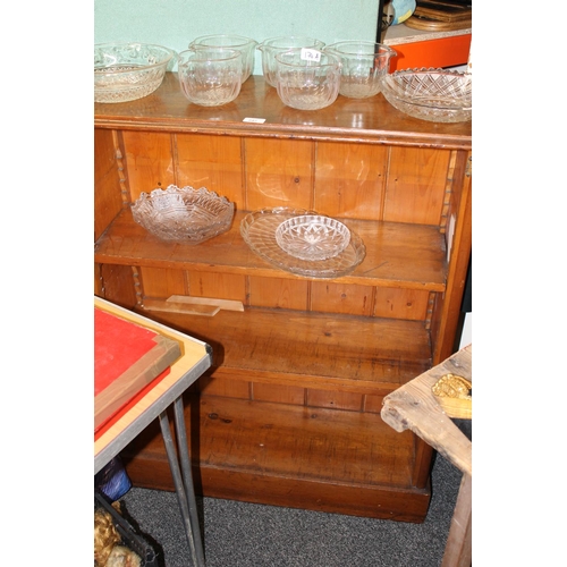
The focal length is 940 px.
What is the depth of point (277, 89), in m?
2.133
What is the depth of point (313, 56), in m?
2.156
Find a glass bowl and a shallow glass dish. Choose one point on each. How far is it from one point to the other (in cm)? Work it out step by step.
Glass bowl: pixel (183, 213), depth ~ 245.2 cm
Shallow glass dish: pixel (285, 261), depth ~ 229.6 cm
Offset in the image plane ~ 29.4 cm
Depth offset = 245.2 - 229.6 = 15.6 cm
Total distance = sqrt(offset in the image plane**2 + depth offset**2) = sqrt(29.4**2 + 15.6**2) = 33.3 cm
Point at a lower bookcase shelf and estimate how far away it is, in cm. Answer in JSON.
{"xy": [297, 413], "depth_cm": 276.8}
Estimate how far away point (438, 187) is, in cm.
236.8
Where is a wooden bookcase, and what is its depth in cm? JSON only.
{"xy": [292, 321], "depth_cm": 262.8}
